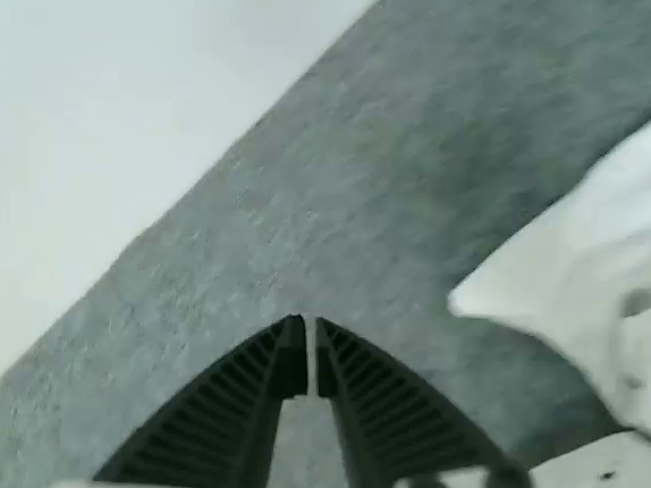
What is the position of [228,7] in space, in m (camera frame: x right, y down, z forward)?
(-0.055, -0.134, 0.292)

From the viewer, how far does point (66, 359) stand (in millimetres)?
386

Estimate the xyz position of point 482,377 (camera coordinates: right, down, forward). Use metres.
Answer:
(0.080, 0.068, 0.261)

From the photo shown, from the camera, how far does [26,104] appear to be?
0.27 meters

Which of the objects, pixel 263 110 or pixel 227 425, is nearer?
pixel 227 425

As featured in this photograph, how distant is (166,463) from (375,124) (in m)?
0.27

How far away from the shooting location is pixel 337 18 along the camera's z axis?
0.34 metres

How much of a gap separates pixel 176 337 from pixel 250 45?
19.5 cm

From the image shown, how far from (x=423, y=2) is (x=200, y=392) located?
0.986 feet

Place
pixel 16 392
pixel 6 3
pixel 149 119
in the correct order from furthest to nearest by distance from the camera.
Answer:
pixel 16 392 → pixel 149 119 → pixel 6 3

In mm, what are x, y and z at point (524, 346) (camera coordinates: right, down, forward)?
(100, 52, 256)

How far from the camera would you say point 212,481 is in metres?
0.08

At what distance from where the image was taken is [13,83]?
0.26 metres

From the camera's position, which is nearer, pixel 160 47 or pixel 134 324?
pixel 160 47

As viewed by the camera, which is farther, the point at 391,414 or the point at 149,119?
the point at 149,119

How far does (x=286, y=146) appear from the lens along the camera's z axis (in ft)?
1.13

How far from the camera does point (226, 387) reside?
10.5cm

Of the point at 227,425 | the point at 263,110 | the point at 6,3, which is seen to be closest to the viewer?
the point at 227,425

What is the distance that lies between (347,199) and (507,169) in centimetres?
9.5

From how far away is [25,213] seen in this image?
0.32m

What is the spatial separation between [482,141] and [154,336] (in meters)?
0.25

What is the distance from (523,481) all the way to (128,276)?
35.0 cm

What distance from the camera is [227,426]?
0.308 feet
